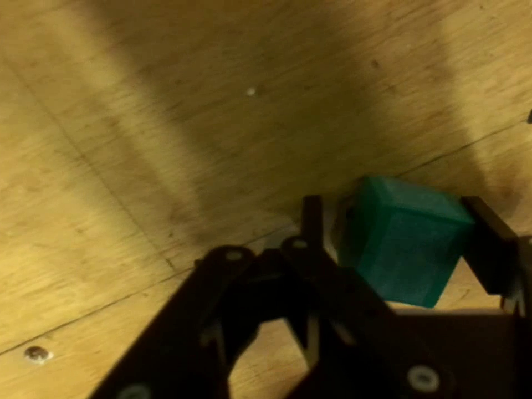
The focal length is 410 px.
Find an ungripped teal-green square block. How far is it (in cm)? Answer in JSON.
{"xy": [414, 251], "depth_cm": 14.2}
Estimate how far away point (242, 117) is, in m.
0.141
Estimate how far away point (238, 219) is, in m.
0.157
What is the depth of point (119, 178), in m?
0.145
